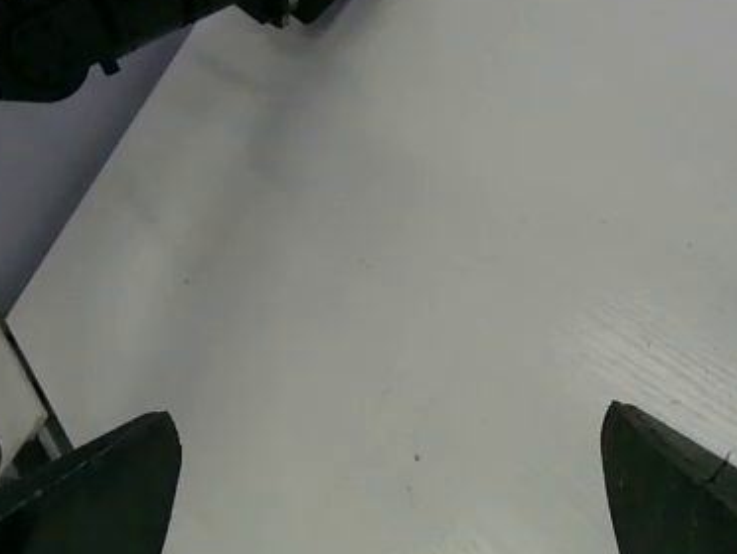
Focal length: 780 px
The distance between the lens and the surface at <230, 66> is 0.653m.
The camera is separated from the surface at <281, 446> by 0.448m.
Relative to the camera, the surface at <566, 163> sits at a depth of 0.401m.
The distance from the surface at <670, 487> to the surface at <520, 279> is 0.286m.
